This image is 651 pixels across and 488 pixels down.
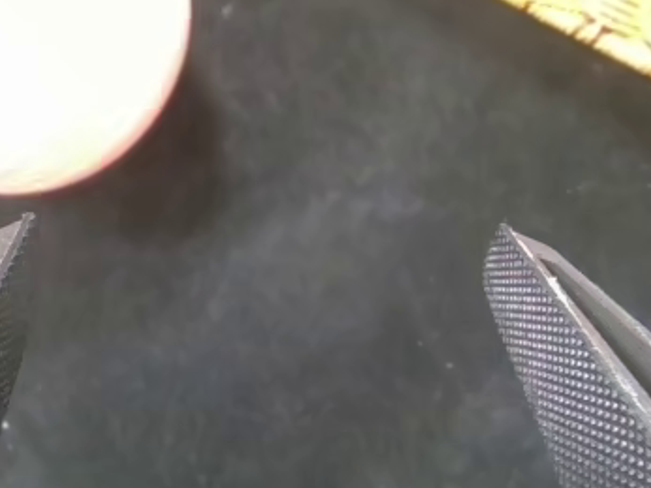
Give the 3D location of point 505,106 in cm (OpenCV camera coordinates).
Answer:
(7.1, -5.6, 26.6)

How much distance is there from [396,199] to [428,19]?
8.7 centimetres

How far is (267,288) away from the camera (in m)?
0.244

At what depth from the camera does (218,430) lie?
225 millimetres

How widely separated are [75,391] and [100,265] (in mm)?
54

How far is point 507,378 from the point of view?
9.00 inches

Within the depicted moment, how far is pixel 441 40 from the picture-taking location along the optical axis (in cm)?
27.9

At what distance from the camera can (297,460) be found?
22.0 cm

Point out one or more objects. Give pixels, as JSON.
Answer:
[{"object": "bowl", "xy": [14, 59]}]

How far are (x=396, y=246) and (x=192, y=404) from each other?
0.101 meters

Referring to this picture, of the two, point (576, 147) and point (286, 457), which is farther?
point (576, 147)

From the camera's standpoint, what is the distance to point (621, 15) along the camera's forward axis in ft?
0.838

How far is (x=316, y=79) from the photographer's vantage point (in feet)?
0.904

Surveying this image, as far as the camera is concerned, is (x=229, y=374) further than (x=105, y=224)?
No

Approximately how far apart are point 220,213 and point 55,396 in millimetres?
102

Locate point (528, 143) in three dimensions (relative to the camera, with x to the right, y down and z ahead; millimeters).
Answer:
(78, -39, 260)

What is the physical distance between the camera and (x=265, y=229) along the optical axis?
9.93 inches

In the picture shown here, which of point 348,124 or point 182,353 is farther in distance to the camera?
point 348,124
